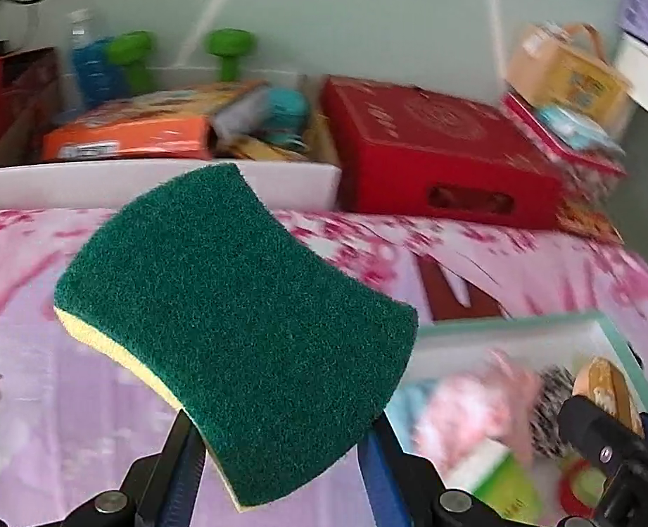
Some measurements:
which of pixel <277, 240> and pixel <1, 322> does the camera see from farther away pixel <1, 322>
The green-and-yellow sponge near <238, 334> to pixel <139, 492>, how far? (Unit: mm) About 48 mm, straight-line.
